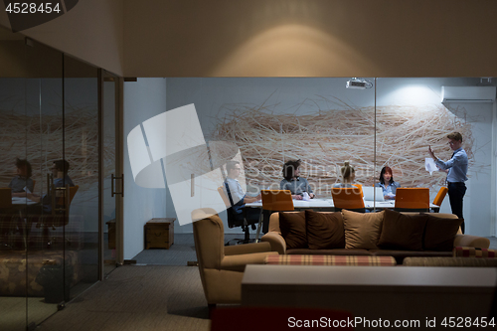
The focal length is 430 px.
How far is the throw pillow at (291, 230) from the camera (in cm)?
458.6
